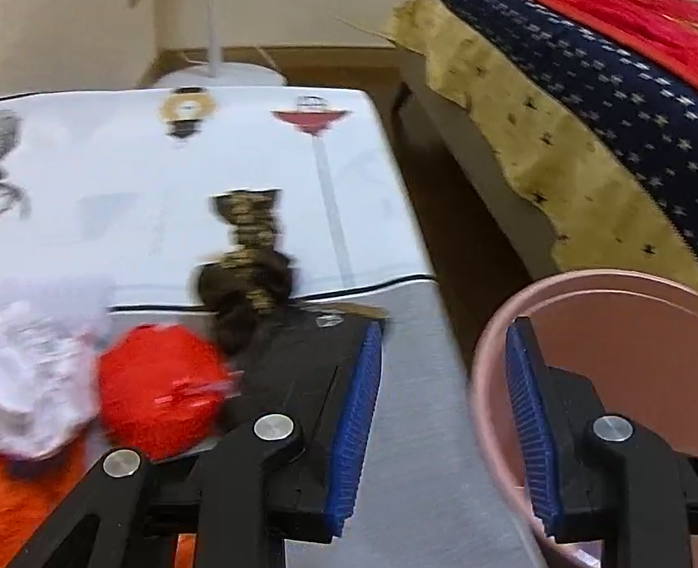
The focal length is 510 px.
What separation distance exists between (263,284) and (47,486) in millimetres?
171

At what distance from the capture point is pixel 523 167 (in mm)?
605

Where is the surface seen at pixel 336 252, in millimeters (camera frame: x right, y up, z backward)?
(-8, 22, -355)

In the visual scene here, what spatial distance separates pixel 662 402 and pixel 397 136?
1018 millimetres

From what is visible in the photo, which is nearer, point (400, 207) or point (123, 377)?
point (123, 377)

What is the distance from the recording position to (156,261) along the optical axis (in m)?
0.343

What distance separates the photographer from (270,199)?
1.315 ft

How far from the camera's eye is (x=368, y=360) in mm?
108

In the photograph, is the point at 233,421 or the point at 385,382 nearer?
the point at 233,421

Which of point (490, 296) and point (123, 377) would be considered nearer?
point (123, 377)

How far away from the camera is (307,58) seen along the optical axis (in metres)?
1.509

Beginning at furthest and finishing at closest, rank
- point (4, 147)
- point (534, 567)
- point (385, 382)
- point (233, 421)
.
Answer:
1. point (4, 147)
2. point (385, 382)
3. point (233, 421)
4. point (534, 567)

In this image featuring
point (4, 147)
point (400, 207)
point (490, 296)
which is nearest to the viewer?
point (400, 207)

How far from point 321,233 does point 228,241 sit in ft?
0.224

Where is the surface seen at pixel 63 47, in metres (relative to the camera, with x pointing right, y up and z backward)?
(-0.526, 0.380, -0.734)

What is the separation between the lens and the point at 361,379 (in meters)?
0.101

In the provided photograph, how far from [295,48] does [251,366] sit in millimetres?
1454

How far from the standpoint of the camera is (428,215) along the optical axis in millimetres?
1051

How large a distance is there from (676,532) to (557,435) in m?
0.028

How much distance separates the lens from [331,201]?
39.8 cm

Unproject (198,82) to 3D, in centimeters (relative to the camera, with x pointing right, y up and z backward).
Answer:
(-42.9, 52.4, -127.8)

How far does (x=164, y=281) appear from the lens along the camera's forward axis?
1.079 ft

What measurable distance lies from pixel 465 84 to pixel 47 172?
25.63 inches
